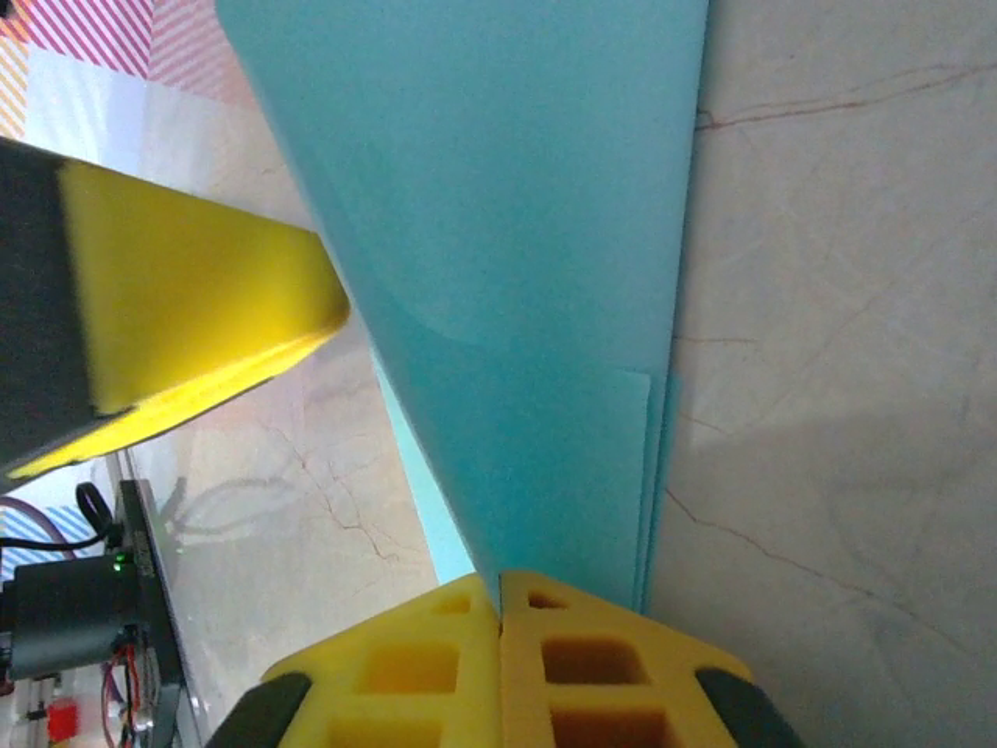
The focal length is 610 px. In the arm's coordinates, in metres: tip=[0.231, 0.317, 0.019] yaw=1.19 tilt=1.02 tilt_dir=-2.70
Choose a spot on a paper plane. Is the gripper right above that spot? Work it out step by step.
Paper plane: pixel (514, 218)
Spot straight below the gripper: (551, 597)
Gap right in the picture ≈ 0.012 m (measured parallel to the ground, though from here the point appears left of the landing spot)
Gap up in the picture ≈ 0.056 m
Picture right, in the arm's axes = (cos(yaw), sin(yaw)) = (cos(1.19), sin(1.19)) = (0.372, 0.928)
Picture up, in the arm's axes = (-sin(yaw), cos(yaw)) = (-0.928, 0.372)
Move = gap right × picture right + gap up × picture up = 0.012 × (0.372, 0.928) + 0.056 × (-0.928, 0.372) = (-0.048, 0.032) m
New position = tip + move = (0.231, 0.317) + (-0.048, 0.032) = (0.183, 0.349) m
Length of the move = √((-0.048)² + 0.032²) = 0.058 m
Lined up (within 0.02 m)? 0.058 ≥ 0.02, so no
